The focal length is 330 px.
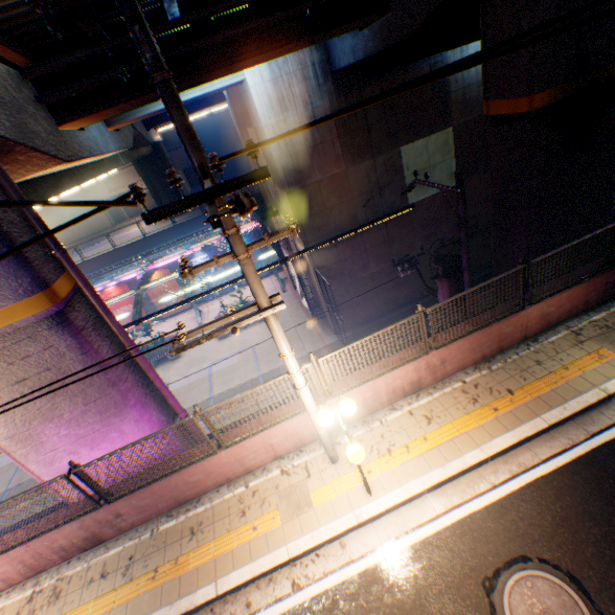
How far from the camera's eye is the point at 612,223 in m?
7.53

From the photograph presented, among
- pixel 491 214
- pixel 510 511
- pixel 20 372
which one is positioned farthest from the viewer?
pixel 491 214

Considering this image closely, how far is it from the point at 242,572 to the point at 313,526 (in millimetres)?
1462

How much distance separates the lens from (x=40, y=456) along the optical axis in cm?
790

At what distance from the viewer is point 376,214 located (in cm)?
1787

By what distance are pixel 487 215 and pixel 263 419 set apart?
19.1 metres

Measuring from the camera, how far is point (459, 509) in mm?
6077

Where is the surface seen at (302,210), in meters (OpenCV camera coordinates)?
(-0.23, -4.87, 16.66)

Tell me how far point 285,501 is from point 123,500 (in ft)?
11.0

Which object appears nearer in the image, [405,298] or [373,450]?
[373,450]

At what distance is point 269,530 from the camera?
6582 mm

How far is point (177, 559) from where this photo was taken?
6675 mm

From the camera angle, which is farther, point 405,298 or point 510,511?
point 405,298

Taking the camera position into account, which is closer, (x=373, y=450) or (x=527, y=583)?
(x=527, y=583)

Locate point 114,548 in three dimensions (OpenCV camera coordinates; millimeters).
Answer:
(-4112, 5130, 7263)

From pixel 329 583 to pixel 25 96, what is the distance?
1161 centimetres

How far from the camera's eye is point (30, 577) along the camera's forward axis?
23.8 ft

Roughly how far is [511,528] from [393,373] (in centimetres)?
324

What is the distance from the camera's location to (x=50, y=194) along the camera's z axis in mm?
9630

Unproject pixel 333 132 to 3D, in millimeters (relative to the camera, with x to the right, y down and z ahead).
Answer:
(1200, -8176, 15379)

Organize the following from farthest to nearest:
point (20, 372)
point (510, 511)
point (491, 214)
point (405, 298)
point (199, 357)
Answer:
point (199, 357)
point (405, 298)
point (491, 214)
point (20, 372)
point (510, 511)

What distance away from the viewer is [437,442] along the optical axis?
695 centimetres

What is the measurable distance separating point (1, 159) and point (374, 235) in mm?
15418
